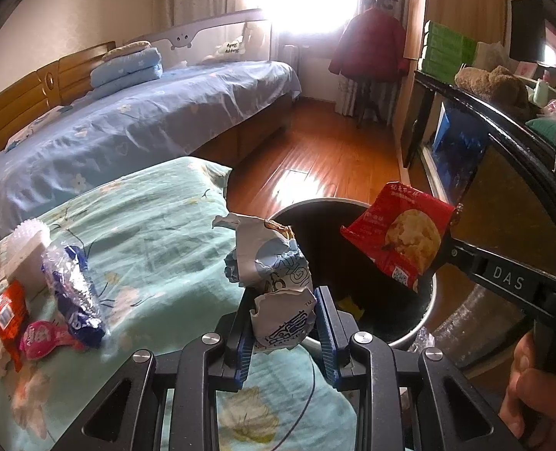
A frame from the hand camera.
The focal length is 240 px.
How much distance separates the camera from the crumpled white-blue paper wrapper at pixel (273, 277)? About 9.7 cm from the camera.
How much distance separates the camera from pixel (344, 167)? About 128.9 cm from the camera.
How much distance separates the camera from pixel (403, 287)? About 26.6 cm from the camera.
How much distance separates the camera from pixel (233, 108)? About 88.1 cm from the camera.
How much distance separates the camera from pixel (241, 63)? About 123.3 cm from the camera.
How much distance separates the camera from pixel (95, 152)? About 40.9 cm from the camera.
